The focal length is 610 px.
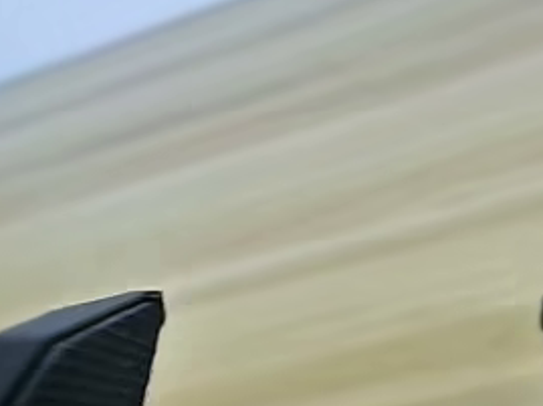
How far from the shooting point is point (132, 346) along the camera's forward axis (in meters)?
0.091

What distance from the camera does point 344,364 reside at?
0.234 metres

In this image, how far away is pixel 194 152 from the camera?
1.456ft

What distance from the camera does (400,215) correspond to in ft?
0.975

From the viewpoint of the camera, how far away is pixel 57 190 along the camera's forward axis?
18.71 inches

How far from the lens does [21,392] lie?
6.5 centimetres
